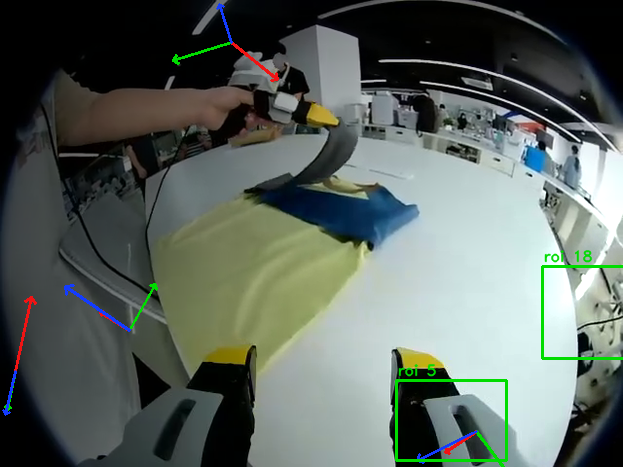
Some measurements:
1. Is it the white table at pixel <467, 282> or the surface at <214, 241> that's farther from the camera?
surface at <214, 241>
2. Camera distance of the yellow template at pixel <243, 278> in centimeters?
23.4
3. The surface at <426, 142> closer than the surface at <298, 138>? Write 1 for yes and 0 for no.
0
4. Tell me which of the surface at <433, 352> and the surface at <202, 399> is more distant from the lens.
surface at <433, 352>
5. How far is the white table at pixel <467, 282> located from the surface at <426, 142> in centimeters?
263.7
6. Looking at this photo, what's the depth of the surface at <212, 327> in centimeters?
18.1
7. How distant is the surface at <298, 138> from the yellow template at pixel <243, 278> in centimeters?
118.3
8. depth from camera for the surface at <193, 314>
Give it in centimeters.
19.4
